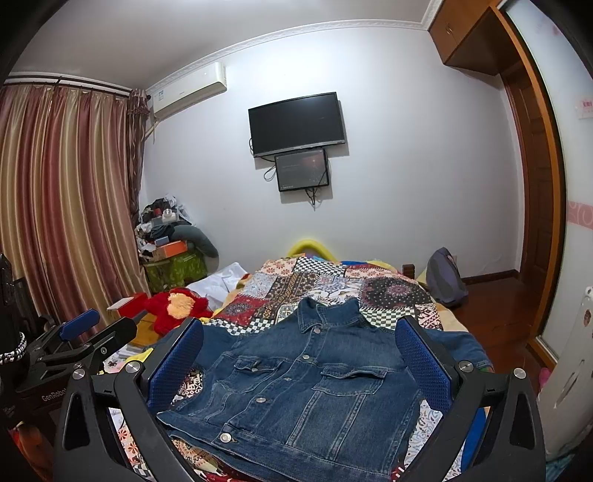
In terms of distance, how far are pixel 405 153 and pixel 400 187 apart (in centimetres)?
28.4

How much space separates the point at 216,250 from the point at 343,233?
3.868 ft

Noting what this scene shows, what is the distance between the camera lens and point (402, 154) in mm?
1548

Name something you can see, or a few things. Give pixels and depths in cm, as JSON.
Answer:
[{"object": "grey backpack", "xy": [445, 278], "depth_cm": 148.0}]

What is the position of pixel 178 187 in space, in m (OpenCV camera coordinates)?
(-1.210, -0.633, 2.002)

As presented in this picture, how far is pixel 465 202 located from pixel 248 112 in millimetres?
1981

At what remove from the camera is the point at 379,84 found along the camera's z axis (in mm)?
1417

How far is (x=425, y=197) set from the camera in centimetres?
159.7

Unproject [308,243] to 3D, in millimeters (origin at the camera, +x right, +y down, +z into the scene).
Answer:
(75, -61, 1872)

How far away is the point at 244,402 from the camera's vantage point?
0.319 m

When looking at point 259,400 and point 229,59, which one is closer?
point 259,400

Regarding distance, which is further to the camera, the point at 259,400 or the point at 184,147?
the point at 184,147

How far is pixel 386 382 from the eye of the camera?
13.83 inches

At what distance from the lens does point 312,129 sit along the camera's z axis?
158.2 centimetres

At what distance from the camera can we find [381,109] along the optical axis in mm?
1479

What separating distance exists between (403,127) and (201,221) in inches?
77.96

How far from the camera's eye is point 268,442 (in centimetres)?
22.1

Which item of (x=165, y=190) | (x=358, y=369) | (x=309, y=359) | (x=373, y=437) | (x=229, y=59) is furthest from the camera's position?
(x=165, y=190)
